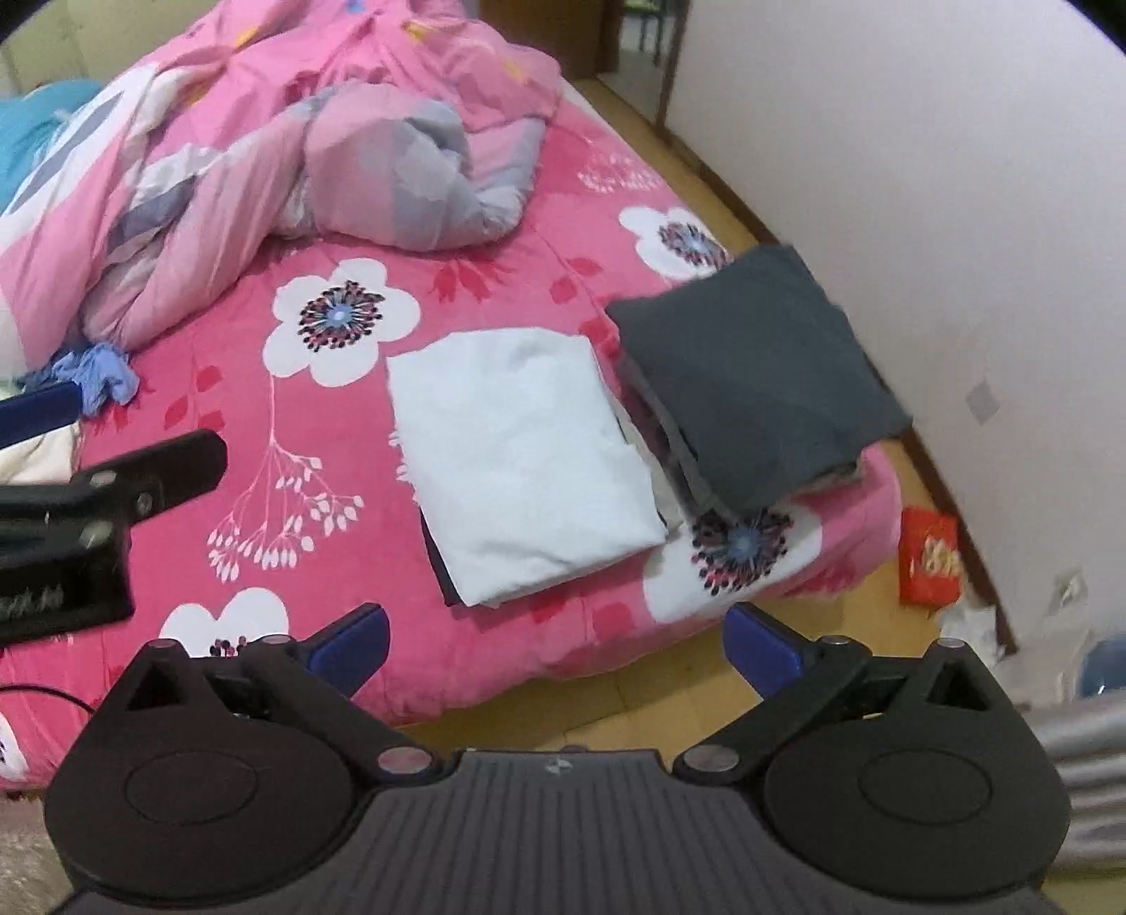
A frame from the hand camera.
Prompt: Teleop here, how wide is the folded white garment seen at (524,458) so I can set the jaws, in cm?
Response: 21

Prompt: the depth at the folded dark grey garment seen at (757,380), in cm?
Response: 46

